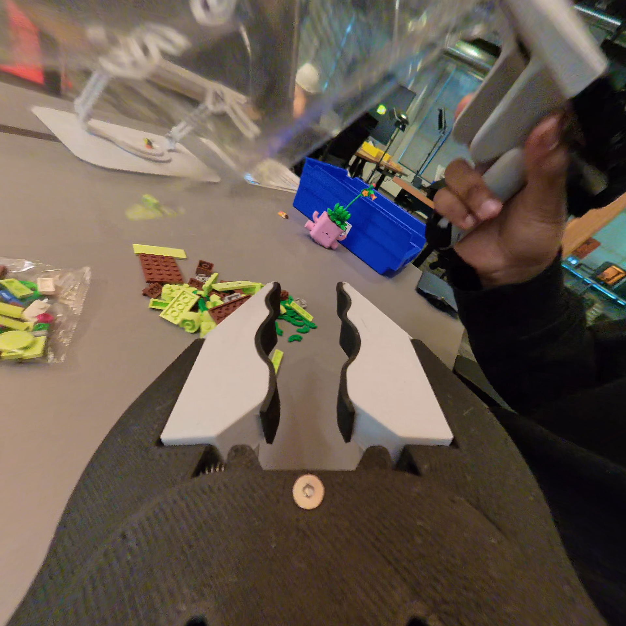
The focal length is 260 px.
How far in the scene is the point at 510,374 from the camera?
0.29m

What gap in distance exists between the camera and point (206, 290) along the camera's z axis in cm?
25.6

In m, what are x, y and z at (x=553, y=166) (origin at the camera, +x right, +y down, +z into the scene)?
(0.147, -0.090, 0.160)

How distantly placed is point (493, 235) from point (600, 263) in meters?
6.84

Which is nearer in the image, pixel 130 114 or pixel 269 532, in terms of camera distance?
pixel 269 532

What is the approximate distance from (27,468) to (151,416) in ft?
0.41

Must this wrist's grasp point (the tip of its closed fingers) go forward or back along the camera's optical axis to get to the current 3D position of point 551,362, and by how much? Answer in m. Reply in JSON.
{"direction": "forward", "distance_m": 0.113}

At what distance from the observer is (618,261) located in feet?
15.10

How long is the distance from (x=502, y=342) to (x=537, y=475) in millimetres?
120

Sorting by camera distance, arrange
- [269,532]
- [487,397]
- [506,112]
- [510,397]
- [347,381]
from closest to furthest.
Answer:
[269,532], [347,381], [506,112], [510,397], [487,397]

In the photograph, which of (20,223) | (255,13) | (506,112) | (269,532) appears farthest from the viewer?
(20,223)

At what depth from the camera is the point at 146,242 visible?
287mm

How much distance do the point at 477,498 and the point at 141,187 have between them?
458 millimetres

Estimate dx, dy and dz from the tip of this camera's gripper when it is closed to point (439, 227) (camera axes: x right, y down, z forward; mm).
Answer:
(111, -60, 78)

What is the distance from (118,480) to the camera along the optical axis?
5.5 centimetres

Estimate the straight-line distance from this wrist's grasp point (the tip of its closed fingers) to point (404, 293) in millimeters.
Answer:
435

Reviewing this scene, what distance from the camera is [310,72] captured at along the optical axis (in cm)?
12.2

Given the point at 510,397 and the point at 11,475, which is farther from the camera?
the point at 510,397

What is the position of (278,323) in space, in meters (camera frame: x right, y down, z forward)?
(-0.038, 0.012, 0.293)

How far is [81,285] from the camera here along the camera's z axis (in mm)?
203

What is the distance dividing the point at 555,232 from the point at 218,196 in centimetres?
45.4

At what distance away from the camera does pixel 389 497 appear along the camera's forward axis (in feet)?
0.16

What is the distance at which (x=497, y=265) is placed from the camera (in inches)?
9.11

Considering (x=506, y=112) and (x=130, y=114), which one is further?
(x=130, y=114)

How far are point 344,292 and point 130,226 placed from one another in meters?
0.29

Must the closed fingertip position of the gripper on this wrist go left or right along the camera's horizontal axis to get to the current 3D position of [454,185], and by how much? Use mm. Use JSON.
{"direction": "right", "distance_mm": 110}

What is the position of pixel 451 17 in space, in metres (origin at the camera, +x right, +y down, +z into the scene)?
(0.058, -0.125, 0.111)
